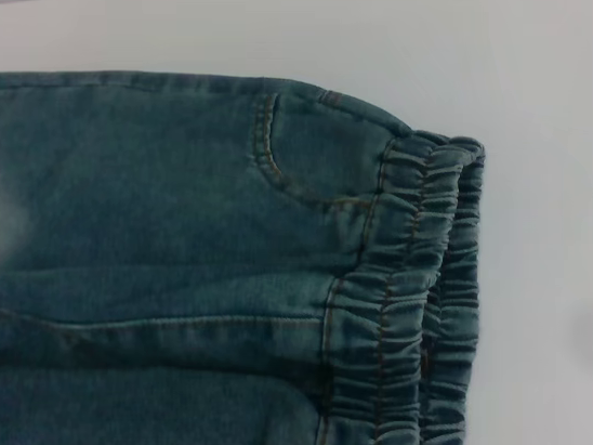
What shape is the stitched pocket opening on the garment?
A rounded curve
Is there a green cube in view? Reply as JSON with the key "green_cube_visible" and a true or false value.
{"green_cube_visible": false}
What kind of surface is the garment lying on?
A plain, whitish surface
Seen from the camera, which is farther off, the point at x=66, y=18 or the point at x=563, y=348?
the point at x=66, y=18
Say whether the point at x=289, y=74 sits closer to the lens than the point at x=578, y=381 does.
no
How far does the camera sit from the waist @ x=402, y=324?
29 cm
